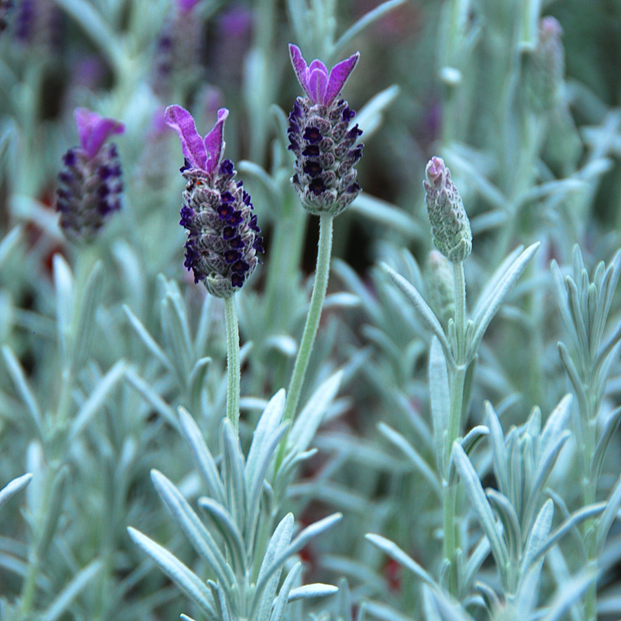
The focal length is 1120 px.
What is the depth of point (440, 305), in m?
0.319
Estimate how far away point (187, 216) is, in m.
0.265
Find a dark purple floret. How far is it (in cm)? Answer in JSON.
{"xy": [214, 210], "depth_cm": 26.1}
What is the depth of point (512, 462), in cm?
27.1
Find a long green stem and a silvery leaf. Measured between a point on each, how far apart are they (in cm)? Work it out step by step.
Long green stem: pixel (453, 422), depth ≈ 27.4 cm
Silvery leaf: pixel (481, 506), depth ≈ 26.3 cm
Difference across the image ≈ 1.9 cm
Depth difference = 27.4 - 26.3 = 1.1 cm
Straight-line distance = √(difference across the image² + depth difference²) = √(1.9² + 1.1²) = 2.2 cm
